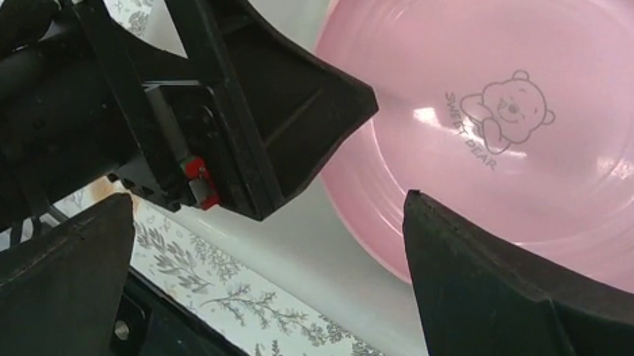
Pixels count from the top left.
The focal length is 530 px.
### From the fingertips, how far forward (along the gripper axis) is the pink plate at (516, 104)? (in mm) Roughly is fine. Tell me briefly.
98 millimeters or so.

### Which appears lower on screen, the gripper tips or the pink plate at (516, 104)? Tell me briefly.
The gripper tips are lower in the image.

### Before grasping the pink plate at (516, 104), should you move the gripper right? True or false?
true

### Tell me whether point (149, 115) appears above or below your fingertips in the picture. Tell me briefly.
Point (149, 115) appears above the fingertips in the picture.

